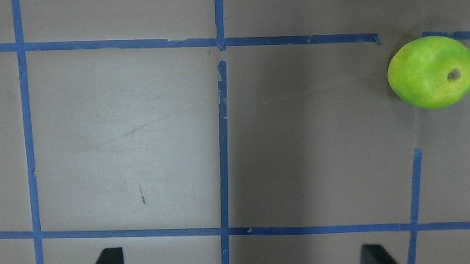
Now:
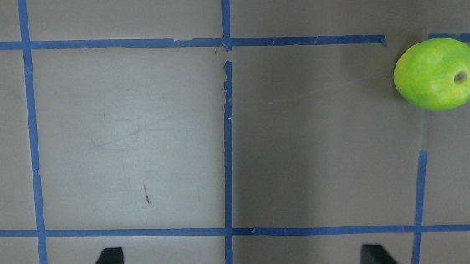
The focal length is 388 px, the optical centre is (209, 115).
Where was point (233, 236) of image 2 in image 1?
[230, 236]
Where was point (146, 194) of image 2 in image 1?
[142, 194]
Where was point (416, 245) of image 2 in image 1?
[412, 243]
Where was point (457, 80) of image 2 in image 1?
[450, 78]
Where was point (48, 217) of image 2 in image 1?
[44, 219]
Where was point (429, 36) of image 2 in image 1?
[422, 34]
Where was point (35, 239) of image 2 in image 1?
[31, 240]
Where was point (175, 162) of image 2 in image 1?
[170, 162]
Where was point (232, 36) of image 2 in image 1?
[225, 36]
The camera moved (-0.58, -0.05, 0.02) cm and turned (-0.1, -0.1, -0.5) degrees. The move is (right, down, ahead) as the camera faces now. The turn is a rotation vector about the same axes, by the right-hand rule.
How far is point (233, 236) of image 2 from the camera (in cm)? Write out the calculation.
Match in image 1: (230, 236)
Lens distortion: small
Without the rotation = (230, 236) rotated by (0.1, 0.1, 0.5) degrees = (230, 235)
Disparity in x = 230 - 233 = -3 px, too small to triangulate
Depth by eye ~ 49.5 cm
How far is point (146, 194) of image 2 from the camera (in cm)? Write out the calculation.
Match in image 1: (142, 194)
Lens distortion: small
Without the rotation = (142, 194) rotated by (0.1, 0.1, 0.5) degrees = (142, 193)
Disparity in x = 142 - 146 = -4 px, too small to triangulate
Depth by eye ~ 48.7 cm
